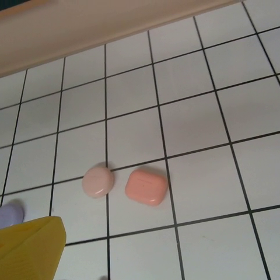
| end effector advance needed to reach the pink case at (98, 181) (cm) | 21 |
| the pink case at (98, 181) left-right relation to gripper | left |
